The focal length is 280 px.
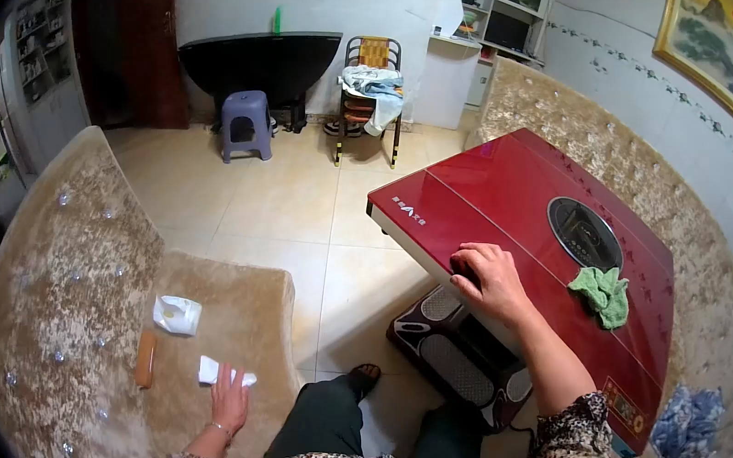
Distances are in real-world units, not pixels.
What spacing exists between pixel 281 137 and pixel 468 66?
1.528 m

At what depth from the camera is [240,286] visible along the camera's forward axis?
73.3 cm

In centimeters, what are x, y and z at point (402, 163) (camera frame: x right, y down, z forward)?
(22.9, -42.4, 177.7)

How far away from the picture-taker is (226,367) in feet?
1.879

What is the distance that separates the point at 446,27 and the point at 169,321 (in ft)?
7.215

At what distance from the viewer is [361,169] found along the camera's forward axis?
174.0 cm

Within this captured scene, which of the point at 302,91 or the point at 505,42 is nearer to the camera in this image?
the point at 302,91

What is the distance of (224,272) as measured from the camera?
76.1 cm

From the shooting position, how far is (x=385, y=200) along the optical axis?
547 millimetres

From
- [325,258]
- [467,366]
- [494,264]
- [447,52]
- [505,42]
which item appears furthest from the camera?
[505,42]

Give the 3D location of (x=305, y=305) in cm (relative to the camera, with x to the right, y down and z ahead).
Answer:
(-24.9, 31.3, 110.9)

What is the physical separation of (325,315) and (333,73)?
62.81 inches

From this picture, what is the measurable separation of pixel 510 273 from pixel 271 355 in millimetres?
566

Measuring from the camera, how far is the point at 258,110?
5.112 ft

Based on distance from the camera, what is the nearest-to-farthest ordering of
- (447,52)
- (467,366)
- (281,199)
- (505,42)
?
(467,366)
(281,199)
(447,52)
(505,42)

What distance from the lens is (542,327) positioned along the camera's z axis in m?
0.336

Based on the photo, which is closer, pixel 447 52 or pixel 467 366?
pixel 467 366

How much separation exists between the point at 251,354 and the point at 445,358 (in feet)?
2.168

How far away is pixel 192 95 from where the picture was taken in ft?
5.663

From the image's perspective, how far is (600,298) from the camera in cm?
39.4

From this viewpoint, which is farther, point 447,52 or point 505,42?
point 505,42

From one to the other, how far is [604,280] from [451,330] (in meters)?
0.606

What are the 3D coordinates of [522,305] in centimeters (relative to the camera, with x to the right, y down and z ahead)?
(22.6, 11.4, 35.7)
